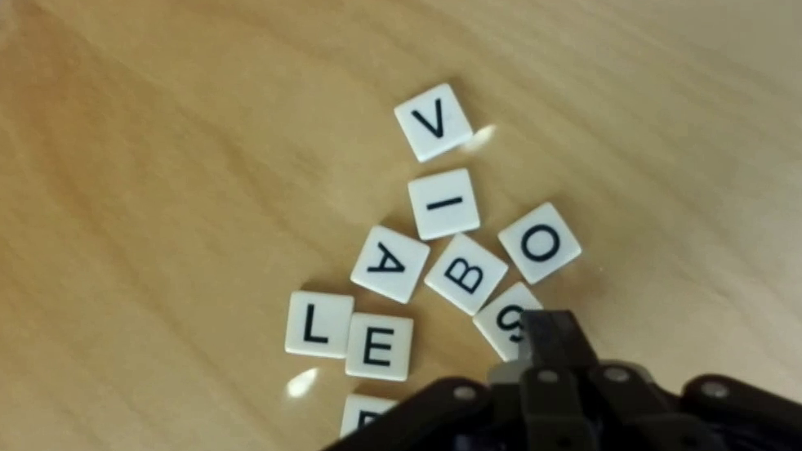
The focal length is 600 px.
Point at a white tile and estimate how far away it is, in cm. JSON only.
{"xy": [429, 115], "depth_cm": 18.0}
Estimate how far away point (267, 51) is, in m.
0.187
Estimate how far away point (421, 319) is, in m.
0.181
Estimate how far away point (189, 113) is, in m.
0.187
